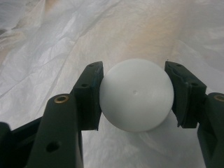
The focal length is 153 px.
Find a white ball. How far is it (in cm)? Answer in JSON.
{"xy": [137, 94], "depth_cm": 7.9}
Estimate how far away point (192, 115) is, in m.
0.073
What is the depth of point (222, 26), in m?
0.159
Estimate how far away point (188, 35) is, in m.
0.168
